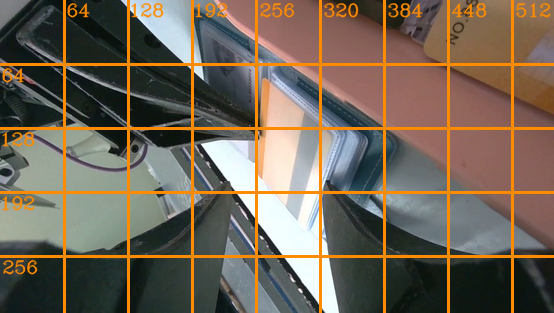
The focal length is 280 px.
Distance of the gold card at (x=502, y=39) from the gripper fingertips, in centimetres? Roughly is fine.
11 centimeters.

